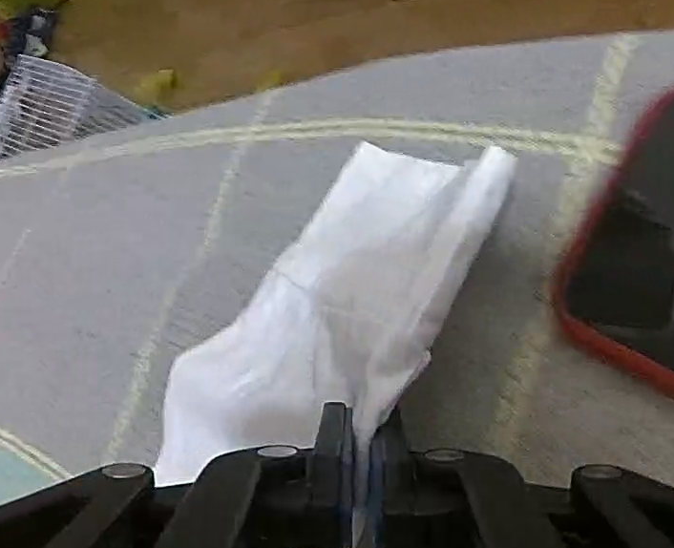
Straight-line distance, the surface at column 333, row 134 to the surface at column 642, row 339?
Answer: 13.1 centimeters
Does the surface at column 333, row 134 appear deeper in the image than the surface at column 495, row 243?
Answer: yes
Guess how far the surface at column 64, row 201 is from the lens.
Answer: 34.4 centimeters
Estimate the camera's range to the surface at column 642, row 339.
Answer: 14.9 centimeters
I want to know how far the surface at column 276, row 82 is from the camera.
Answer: 100.1 centimeters
